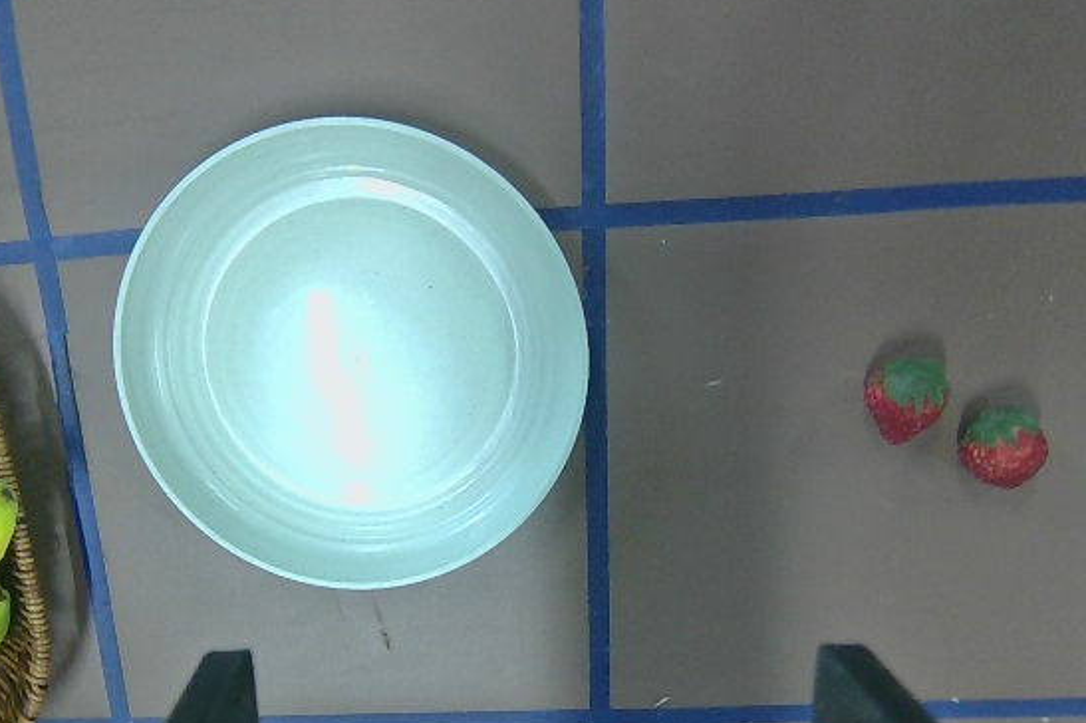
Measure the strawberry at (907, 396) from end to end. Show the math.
Physical size ~ 3.1 cm
Edge pixels: (872, 414), (943, 378)
Apparent size = sqrt((943 - 872)**2 + (414 - 378)**2) = 80 px
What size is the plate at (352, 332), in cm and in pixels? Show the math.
Physical size ~ 19.3 cm
Edge pixels: (116, 352), (586, 352)
Apparent size = 586 - 116 = 470 px
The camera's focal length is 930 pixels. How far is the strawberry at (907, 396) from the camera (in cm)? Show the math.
Distance from the camera = focal length * physical size / apparent size = 930 * 3.1 / 80 = 36.0 cm
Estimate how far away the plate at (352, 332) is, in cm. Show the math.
Distance from the camera = focal length * physical size / apparent size = 930 * 19.3 / 470 = 38.2 cm
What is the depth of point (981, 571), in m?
0.42
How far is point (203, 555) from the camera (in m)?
0.43
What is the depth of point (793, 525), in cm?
41.7
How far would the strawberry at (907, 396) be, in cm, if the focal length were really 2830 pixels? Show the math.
Distance from the camera = focal length * physical size / apparent size = 2830 * 3.1 / 80 = 109.7 cm
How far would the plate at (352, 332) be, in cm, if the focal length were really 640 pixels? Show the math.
Distance from the camera = focal length * physical size / apparent size = 640 * 19.3 / 470 = 26.3 cm
